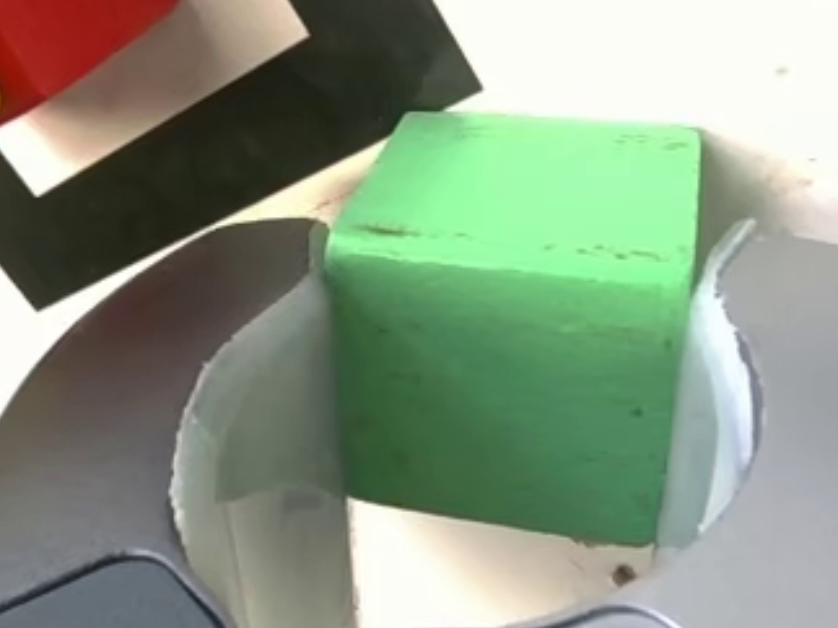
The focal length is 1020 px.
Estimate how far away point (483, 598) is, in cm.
19.9
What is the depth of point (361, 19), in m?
0.140
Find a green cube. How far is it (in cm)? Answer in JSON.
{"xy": [517, 328], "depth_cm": 10.9}
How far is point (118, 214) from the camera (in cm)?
17.3
